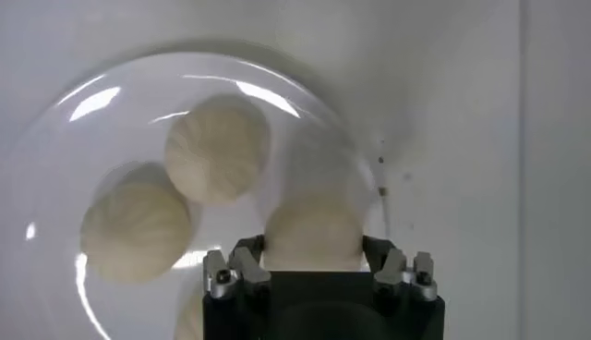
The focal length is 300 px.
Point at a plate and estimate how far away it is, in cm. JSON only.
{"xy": [93, 141], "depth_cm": 27.5}
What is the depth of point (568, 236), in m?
0.352
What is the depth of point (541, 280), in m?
0.347
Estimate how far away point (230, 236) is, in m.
0.298
